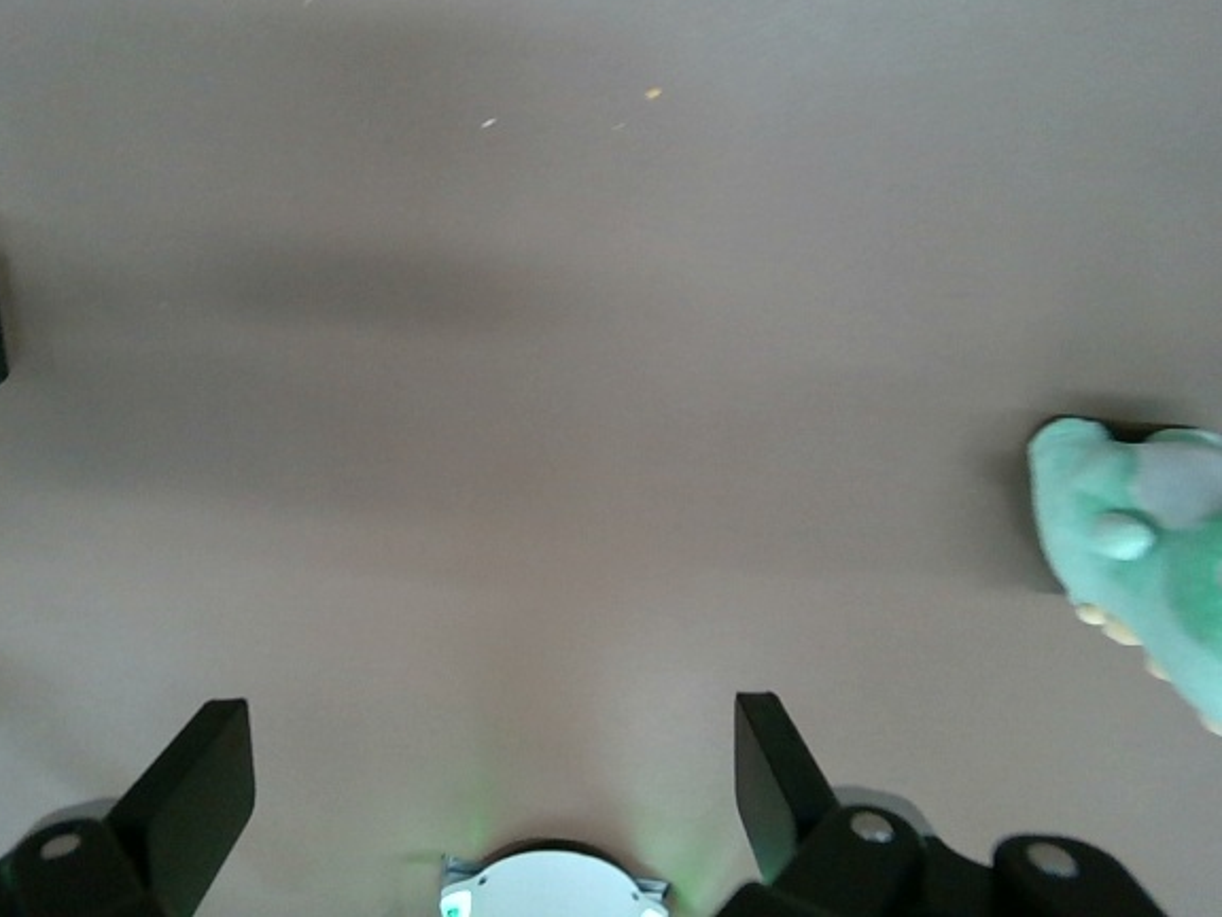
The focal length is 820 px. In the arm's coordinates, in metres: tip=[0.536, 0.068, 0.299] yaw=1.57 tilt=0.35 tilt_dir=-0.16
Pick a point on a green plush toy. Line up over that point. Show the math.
Green plush toy: pixel (1129, 504)
Going straight down, the gripper lands at: (554, 266)
Gap right in the image ≈ 0.288 m
Gap up in the image ≈ -0.097 m
Image right, in the arm's axes = (cos(yaw), sin(yaw)) = (cos(1.57), sin(1.57)) = (0.001, 1.000)
Image up, in the arm's axes = (-sin(yaw), cos(yaw)) = (-1.000, 0.001)
Move = gap right × image right + gap up × image up = 0.288 × (0.001, 1.000) + (-0.097) × (-1.000, 0.001) = (0.097, 0.288) m
New position = tip + move = (0.536, 0.068) + (0.097, 0.288) = (0.633, 0.356) m
Distance to move = √(0.097² + 0.288²) = 0.304 m
Lined up before the move (within 0.02 m)? 0.304 ≥ 0.02, so no
